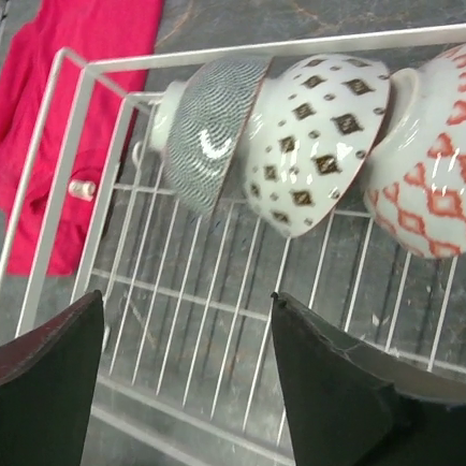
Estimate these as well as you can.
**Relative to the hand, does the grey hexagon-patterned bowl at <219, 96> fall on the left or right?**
right

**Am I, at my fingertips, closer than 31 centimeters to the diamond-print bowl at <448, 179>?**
yes

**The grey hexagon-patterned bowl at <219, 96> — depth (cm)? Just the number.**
23.9

